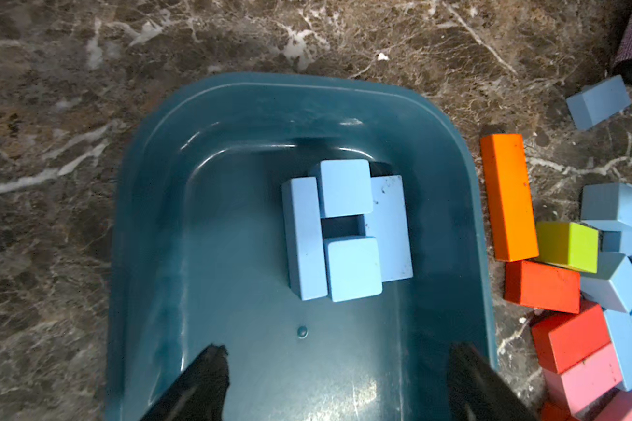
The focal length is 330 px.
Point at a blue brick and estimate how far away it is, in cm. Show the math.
Position in the image: (384, 225)
Opposite edges: (360, 231), (407, 226)
Apparent span = sqrt((407 - 360)^2 + (231 - 226)^2) = 47 px
True span: about 3.1 cm
Distance = focal length * true span / apparent span = 330 * 3.1 / 47 = 21.8 cm
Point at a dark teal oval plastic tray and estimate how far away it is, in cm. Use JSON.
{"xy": [335, 400], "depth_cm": 19.4}
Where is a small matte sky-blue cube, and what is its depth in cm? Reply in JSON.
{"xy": [615, 203], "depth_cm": 26.0}
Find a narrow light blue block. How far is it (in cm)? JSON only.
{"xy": [300, 190], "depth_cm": 17.5}
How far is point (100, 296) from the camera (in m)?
0.167
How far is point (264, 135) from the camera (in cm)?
19.5
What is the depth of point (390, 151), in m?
0.211
